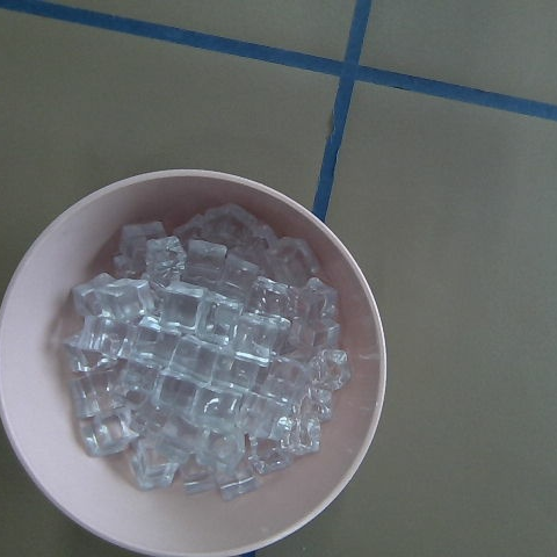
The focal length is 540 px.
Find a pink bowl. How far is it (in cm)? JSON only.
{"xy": [168, 521], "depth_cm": 30.8}
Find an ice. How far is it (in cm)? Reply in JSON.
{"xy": [153, 469], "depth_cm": 32.5}
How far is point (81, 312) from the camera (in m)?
0.323
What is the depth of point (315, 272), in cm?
32.4
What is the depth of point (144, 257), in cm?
32.1
